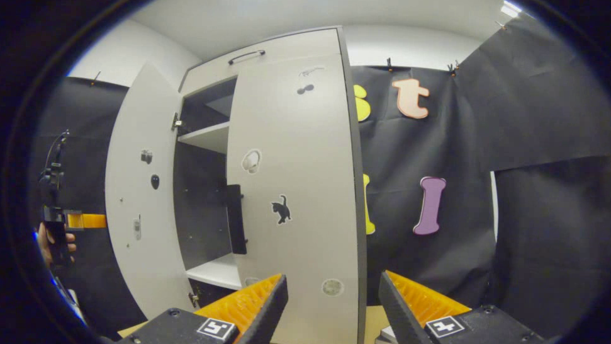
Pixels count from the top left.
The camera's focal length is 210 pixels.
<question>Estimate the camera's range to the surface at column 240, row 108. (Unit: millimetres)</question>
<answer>448 mm.</answer>
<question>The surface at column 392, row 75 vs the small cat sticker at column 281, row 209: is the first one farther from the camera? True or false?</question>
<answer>True.</answer>
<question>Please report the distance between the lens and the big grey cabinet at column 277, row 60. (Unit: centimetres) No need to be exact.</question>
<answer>45 cm.</answer>
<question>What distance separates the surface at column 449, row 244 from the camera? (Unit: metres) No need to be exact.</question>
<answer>0.78 m.</answer>
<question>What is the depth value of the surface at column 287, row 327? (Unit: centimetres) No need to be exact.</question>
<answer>35 cm.</answer>
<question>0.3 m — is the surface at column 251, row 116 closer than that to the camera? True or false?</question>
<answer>False.</answer>
